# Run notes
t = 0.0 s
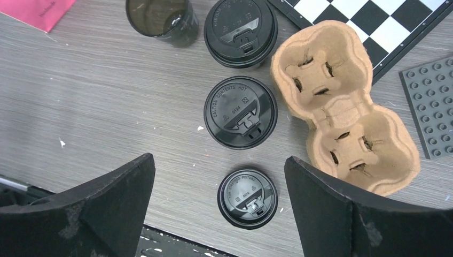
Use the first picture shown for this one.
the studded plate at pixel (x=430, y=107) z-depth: 31.4 cm
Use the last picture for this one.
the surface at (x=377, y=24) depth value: 31.4 cm
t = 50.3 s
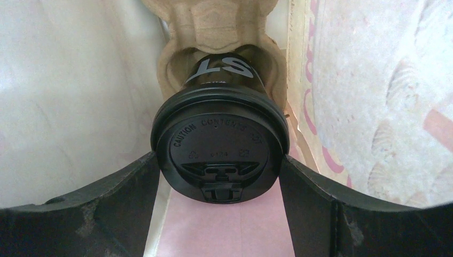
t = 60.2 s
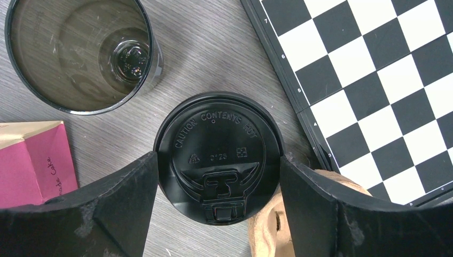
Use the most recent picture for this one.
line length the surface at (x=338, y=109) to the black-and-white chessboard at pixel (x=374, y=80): 4.3 cm
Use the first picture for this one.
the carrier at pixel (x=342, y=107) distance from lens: 26.8 cm
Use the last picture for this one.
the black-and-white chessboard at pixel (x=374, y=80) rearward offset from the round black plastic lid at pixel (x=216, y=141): 8.2 cm
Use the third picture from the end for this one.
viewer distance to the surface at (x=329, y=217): 8.7 cm
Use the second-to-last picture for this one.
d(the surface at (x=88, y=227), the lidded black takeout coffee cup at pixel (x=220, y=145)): 7.9 cm
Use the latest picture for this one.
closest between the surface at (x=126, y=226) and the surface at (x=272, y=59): the surface at (x=126, y=226)
